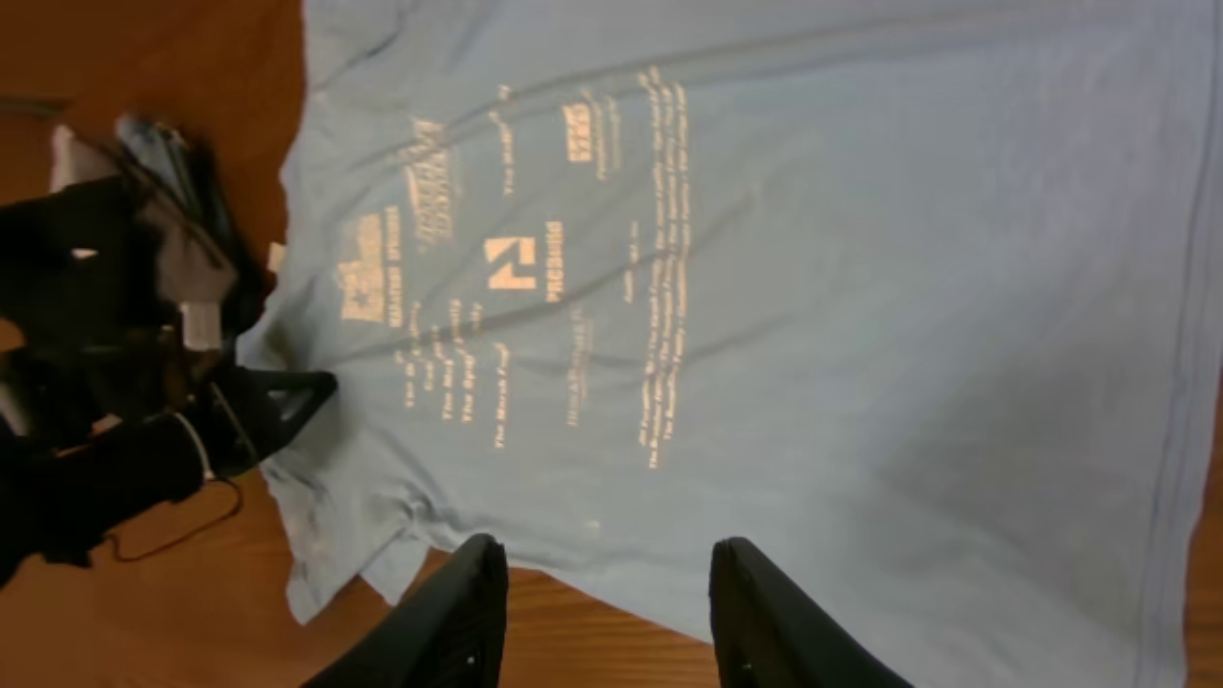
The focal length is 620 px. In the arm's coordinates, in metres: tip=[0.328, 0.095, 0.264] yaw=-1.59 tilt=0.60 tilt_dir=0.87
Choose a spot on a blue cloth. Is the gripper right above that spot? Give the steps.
Blue cloth: at (750, 270)
Going straight down, the gripper lands at: (845, 380)
Offset right in the image ≈ -0.054 m
Offset up in the image ≈ 0.060 m
Image right, in the arm's axes = (cos(yaw), sin(yaw)) = (cos(-1.59), sin(-1.59)) = (-0.019, -1.000)
Image up, in the arm's axes = (-sin(yaw), cos(yaw)) = (1.000, -0.019)
Move = offset right × image right + offset up × image up = -0.054 × (-0.019, -1.000) + 0.060 × (1.000, -0.019) = (0.061, 0.053) m
New position = tip + move = (0.328, 0.095) + (0.061, 0.053) = (0.389, 0.148) m
Length of the move = √(0.061² + 0.053²) = 0.081 m
Lined up (within 0.02 m)? 0.081 ≥ 0.02, so no
